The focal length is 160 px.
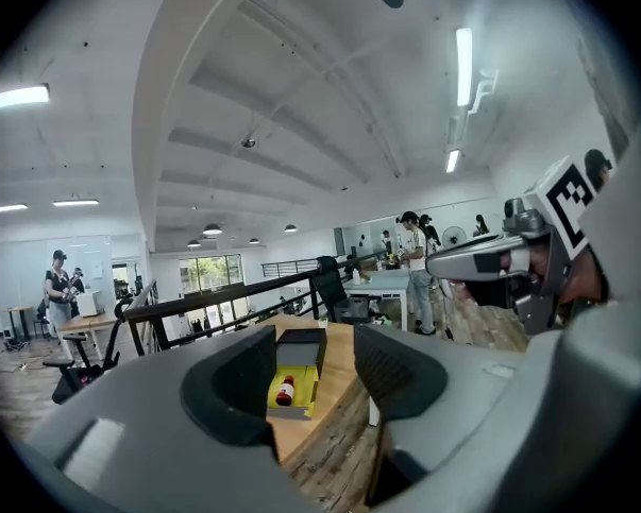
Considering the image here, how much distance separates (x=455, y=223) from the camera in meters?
4.296

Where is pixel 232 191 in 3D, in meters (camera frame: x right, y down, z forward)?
(-2.904, -2.128, 4.634)

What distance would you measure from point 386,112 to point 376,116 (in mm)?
281

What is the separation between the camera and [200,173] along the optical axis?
3.428 metres

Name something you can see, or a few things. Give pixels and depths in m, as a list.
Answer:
- bottle (285,391): 0.391 m

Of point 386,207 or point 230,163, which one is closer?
point 230,163

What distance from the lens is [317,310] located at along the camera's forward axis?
1.774 m

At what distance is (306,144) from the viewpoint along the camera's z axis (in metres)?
3.355

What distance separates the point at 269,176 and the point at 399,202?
14.734 ft

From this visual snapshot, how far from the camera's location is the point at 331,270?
1.711 meters

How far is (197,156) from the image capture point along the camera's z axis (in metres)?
2.760

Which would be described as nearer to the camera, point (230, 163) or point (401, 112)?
point (401, 112)

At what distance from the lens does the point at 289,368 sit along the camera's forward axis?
546mm

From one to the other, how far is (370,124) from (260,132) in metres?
2.148

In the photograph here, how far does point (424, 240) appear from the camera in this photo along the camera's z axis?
5.943ft

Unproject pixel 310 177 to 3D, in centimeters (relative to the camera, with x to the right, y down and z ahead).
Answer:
(-32.4, -270.5, 513.1)

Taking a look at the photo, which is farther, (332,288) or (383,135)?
(383,135)

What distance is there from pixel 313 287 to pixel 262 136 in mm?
3210
